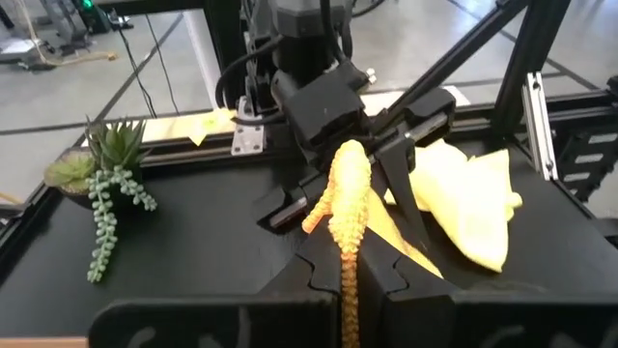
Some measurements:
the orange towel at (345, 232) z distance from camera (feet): 0.3
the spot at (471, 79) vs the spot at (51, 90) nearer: spot at (471, 79)
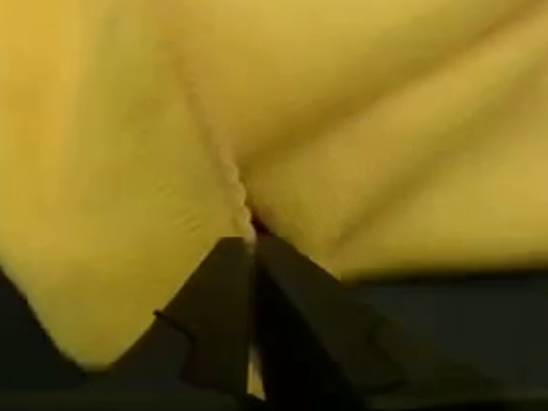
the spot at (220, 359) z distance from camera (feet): 0.2
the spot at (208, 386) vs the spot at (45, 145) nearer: spot at (208, 386)
